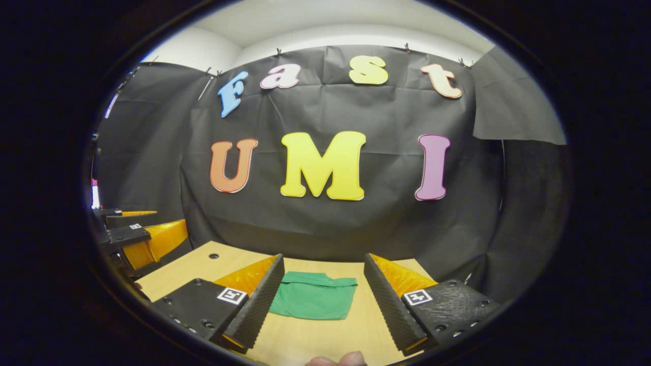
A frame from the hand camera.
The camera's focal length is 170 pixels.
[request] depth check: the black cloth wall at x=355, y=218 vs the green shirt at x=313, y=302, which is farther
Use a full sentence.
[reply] Of the black cloth wall at x=355, y=218 and the green shirt at x=313, y=302, the one with the larger depth is the black cloth wall.
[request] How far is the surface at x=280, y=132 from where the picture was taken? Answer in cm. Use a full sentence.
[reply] The distance between the lens and the surface at x=280, y=132 is 66.9 centimetres.
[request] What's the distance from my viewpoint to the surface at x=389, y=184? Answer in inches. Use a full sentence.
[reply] The surface at x=389, y=184 appears at a camera distance of 24.3 inches.
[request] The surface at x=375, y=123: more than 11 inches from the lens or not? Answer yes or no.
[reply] yes
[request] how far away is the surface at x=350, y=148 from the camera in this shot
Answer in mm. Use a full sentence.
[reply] The camera sees the surface at x=350, y=148 at a depth of 633 millimetres.
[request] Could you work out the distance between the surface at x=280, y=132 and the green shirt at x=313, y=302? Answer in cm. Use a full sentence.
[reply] The Euclidean distance from the surface at x=280, y=132 to the green shirt at x=313, y=302 measures 76.6 centimetres.
